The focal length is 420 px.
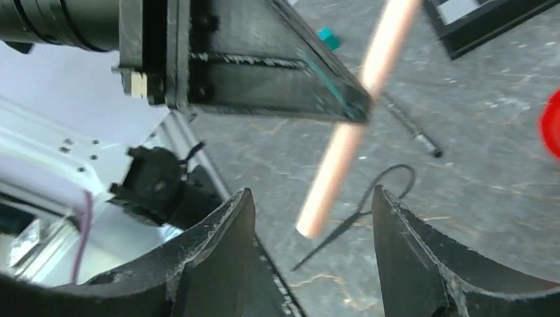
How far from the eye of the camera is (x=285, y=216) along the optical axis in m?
0.519

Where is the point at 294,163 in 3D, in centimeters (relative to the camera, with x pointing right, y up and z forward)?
(2.1, -0.7, 55.3)

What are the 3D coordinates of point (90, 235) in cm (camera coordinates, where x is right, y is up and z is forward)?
(-35.3, -14.4, 81.9)

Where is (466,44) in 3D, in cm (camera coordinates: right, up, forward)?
(20.9, 12.7, 44.7)

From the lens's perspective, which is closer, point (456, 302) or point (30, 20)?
point (456, 302)

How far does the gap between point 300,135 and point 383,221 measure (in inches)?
17.77

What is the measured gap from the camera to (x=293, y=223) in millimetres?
505

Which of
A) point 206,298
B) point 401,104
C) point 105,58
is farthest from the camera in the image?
point 105,58

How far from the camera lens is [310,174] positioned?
1.722 feet

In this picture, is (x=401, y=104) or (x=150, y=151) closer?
(x=401, y=104)

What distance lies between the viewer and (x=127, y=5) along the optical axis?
167mm

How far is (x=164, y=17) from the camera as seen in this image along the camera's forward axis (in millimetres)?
181

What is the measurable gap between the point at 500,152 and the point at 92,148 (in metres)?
0.435

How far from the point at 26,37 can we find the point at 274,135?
0.416m

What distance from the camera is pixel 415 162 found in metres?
0.432

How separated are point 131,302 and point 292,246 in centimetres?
44.4

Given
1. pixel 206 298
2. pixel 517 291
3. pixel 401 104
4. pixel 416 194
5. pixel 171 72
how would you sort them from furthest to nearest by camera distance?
pixel 401 104
pixel 416 194
pixel 171 72
pixel 206 298
pixel 517 291

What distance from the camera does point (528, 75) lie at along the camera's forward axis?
393 mm

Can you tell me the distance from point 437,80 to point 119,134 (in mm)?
613

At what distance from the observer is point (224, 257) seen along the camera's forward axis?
102 millimetres

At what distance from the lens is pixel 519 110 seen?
382 millimetres

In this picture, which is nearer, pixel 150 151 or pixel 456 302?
pixel 456 302

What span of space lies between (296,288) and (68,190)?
58.8 cm
